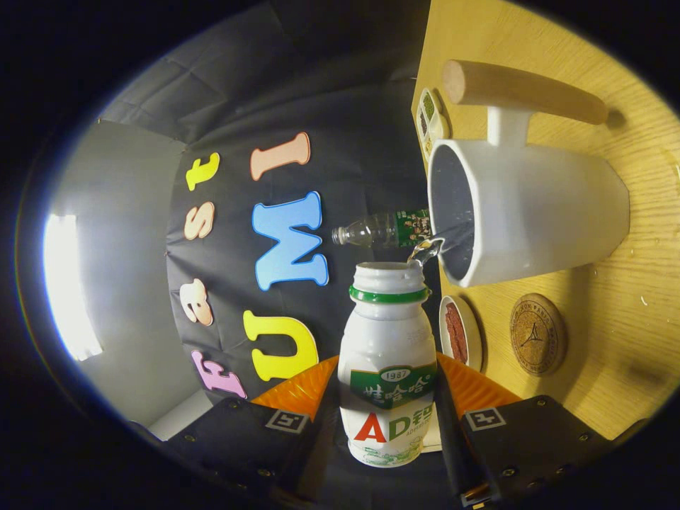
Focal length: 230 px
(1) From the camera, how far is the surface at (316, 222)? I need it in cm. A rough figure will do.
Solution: About 80cm.
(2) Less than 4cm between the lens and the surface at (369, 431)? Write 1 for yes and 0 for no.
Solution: 0
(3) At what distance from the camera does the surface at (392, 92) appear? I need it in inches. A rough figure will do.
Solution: I'd say 28in.
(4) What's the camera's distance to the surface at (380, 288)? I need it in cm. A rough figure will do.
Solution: 10cm.
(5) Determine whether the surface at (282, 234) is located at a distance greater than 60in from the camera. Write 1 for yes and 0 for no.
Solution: 0
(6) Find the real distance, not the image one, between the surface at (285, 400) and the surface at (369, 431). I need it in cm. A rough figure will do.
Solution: My estimate is 5cm.
